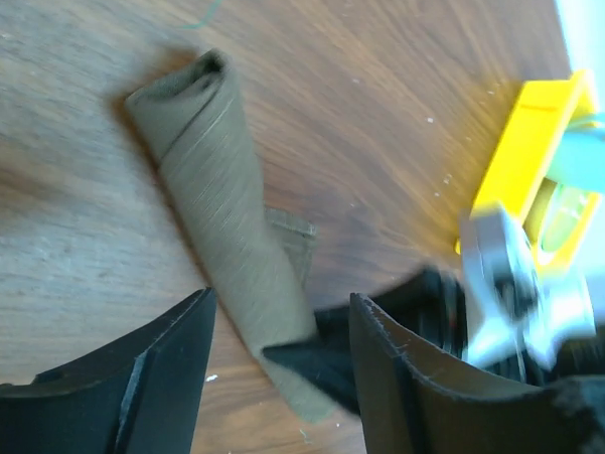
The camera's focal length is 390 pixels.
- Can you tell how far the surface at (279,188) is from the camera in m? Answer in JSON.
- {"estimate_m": 0.261}
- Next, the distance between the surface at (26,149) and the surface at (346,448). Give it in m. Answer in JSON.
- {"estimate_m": 0.448}
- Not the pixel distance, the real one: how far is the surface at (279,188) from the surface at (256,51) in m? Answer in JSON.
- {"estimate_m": 0.084}
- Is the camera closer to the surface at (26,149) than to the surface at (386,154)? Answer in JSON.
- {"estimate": true}
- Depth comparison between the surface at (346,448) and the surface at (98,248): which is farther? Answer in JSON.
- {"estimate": "surface at (346,448)"}
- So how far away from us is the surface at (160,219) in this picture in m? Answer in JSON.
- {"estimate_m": 0.212}
